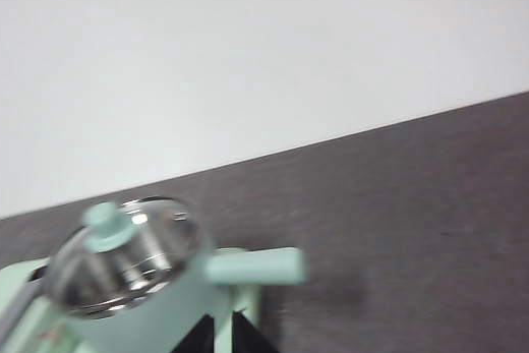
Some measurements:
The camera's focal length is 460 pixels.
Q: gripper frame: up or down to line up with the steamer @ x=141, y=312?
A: Down.
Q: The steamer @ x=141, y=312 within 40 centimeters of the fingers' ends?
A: Yep.
